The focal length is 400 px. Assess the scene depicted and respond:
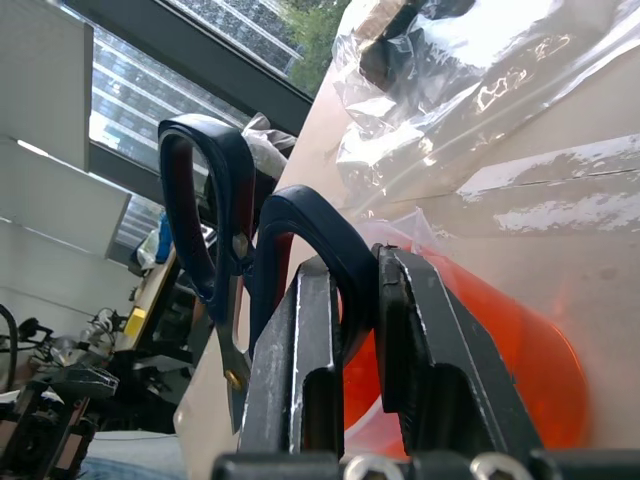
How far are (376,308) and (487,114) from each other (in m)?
0.23

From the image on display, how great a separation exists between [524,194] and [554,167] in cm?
2.1

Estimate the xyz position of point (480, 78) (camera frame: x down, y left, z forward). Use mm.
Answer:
(-112, -114, 271)

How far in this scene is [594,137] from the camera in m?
0.21

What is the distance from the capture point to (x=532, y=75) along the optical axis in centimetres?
24.4

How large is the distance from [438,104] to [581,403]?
0.22m

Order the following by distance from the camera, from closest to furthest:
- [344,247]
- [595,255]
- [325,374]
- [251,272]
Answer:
[325,374]
[344,247]
[251,272]
[595,255]

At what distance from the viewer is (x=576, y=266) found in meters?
0.19

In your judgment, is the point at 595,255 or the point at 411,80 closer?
the point at 595,255

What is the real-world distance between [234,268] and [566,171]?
0.19 metres

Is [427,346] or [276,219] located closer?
[427,346]

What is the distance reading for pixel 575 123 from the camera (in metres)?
0.22

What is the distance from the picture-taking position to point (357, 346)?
92mm

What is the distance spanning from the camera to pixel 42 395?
255 millimetres

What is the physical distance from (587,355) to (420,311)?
0.483 ft

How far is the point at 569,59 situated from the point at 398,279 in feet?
0.77

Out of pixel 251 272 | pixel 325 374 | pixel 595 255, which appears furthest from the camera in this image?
pixel 595 255

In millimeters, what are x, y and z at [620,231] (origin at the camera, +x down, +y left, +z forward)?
(-4, -138, 178)

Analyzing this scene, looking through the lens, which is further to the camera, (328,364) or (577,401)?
(577,401)

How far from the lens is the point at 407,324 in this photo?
7.0 cm

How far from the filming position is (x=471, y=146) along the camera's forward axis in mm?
275

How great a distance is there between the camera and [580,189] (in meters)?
0.20

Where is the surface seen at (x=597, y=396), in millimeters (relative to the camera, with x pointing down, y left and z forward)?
(64, -116, 161)
